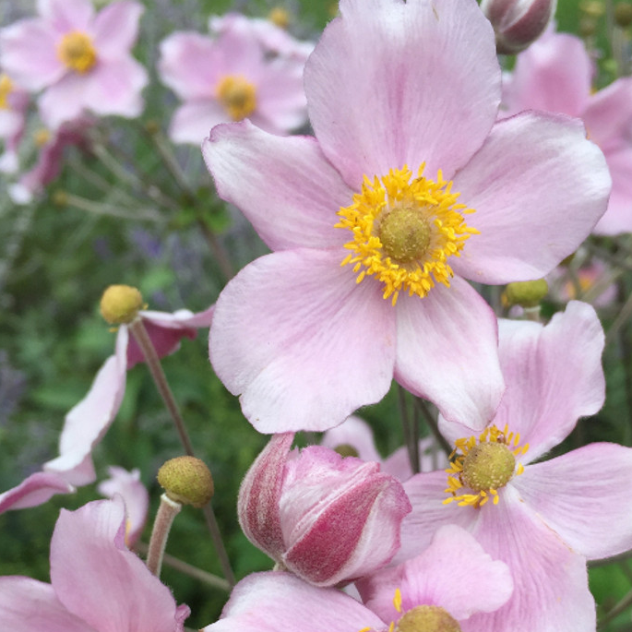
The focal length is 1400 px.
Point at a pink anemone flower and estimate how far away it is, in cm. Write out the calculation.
Pixel: (392, 218)
Opposite edges: (289, 430), (481, 12)
Span in pixels = √((481 - 289)² + (430 - 12)²) = 460 px
True span ≈ 7.3 cm
Depth = focal length · true span / span in pixels = 1400 · 7.3 / 460 = 22.2 cm
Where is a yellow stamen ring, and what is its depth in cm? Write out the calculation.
Pixel: (405, 232)
Opposite edges: (359, 282), (443, 177)
Span in pixels = √((443 - 359)² + (282 - 177)²) = 134 px
True span ≈ 2.2 cm
Depth = focal length · true span / span in pixels = 1400 · 2.2 / 134 = 23.0 cm
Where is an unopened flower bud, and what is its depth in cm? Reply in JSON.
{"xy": [519, 9], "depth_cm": 26.8}
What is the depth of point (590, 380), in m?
0.216
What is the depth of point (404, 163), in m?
0.228
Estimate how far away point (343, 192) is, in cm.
22.8
